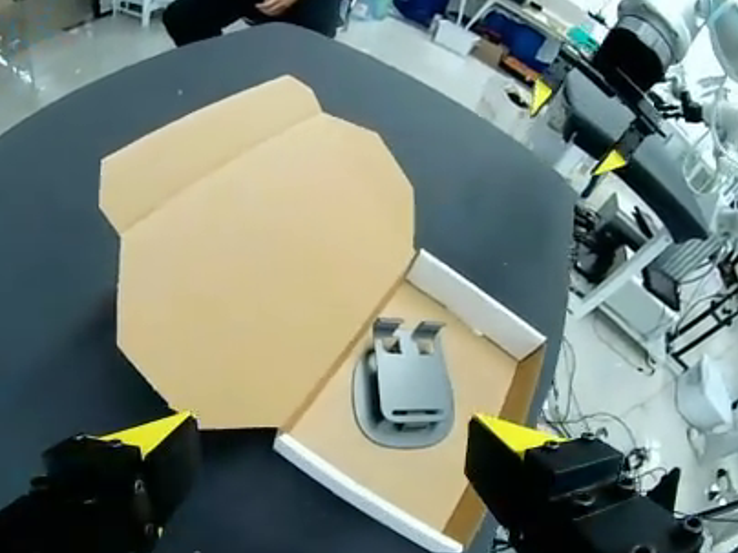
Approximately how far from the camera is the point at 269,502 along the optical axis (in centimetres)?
21.0

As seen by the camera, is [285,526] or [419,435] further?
[419,435]

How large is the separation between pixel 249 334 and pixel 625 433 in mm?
1804

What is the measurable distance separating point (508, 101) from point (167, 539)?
2.392 meters

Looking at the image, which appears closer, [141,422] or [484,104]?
[141,422]

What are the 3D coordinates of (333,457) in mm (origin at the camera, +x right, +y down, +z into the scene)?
(-22, 122, 240)

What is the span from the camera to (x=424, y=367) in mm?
284

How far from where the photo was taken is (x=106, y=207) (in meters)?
0.156

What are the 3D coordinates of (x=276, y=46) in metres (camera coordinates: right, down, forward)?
(-0.154, -0.409, 0.581)

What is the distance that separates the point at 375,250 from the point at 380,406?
11.4 centimetres

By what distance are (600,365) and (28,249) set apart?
75.16 inches

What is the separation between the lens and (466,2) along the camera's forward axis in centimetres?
337.3

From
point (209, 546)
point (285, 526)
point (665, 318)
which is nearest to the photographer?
point (209, 546)

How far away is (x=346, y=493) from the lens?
213 mm

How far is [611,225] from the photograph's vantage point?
1.746 m

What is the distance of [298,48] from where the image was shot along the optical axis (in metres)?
0.600

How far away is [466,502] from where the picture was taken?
0.785 feet

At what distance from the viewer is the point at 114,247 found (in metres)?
0.274

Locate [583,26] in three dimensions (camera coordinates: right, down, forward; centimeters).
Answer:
(245.2, -275.9, 313.0)

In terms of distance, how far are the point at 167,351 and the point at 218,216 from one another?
8.2cm

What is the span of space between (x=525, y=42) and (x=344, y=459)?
4.499 m

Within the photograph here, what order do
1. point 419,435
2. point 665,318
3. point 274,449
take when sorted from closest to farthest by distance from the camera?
point 274,449
point 419,435
point 665,318

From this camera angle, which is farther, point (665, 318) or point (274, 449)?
point (665, 318)
